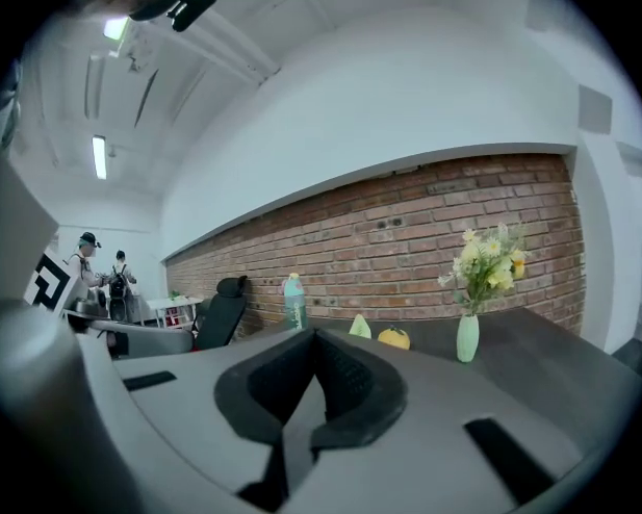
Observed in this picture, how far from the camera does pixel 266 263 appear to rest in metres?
1.042

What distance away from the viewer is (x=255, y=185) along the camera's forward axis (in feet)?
2.970

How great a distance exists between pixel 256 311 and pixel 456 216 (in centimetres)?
133.2

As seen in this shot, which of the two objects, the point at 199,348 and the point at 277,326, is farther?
the point at 199,348

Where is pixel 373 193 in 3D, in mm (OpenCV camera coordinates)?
(252, -308, 707)

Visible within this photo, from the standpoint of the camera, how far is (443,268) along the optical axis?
1.867 ft

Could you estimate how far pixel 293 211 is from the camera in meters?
0.929

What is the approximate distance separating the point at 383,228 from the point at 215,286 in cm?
160.1

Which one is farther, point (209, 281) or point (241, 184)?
point (209, 281)

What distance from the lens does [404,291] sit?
2.125 ft

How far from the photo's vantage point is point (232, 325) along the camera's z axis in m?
0.833

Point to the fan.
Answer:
(360,327)

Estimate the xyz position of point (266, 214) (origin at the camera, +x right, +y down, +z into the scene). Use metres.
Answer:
(-0.378, -0.294, 1.042)

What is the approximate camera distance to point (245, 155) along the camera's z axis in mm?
980

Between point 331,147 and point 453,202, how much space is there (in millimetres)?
606

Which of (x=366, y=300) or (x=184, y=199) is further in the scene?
(x=184, y=199)

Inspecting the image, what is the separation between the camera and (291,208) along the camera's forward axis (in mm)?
935

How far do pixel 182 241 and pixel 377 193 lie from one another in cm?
228.4
